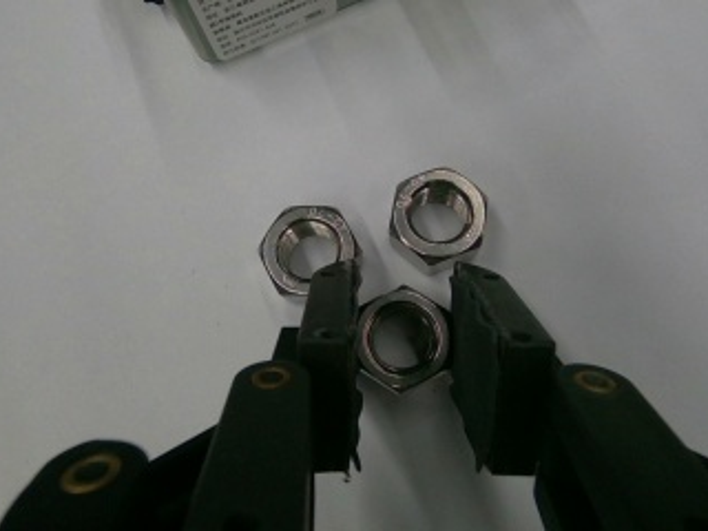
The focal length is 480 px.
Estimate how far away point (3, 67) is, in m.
0.141
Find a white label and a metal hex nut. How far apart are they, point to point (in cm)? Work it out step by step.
White label: pixel (240, 23), depth ≈ 12.1 cm
Metal hex nut: pixel (403, 304), depth ≈ 9.3 cm
Offset in the image plane ≈ 7.9 cm
Depth offset = 12.1 − 9.3 = 2.8 cm
Straight-line distance = √(offset in the image plane² + depth offset²) = √(7.9² + 2.8²) = 8.4 cm
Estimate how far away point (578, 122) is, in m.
0.124
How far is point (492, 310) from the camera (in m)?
0.076
